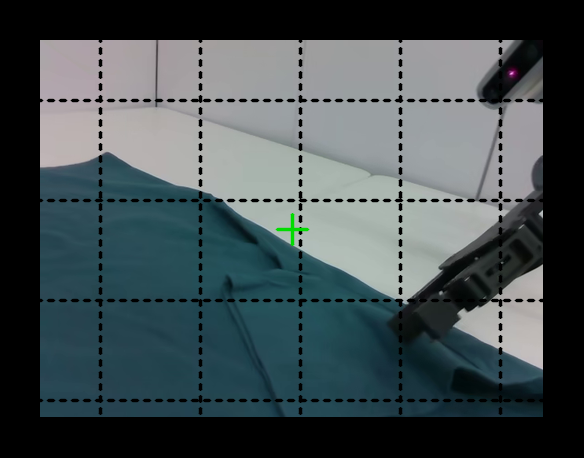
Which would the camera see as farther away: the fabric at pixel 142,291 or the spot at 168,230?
the spot at 168,230
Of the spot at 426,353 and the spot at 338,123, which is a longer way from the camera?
the spot at 338,123
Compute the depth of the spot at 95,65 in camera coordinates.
1.014 meters
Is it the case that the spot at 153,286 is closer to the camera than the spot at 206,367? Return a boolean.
false
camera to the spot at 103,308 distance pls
0.388 meters
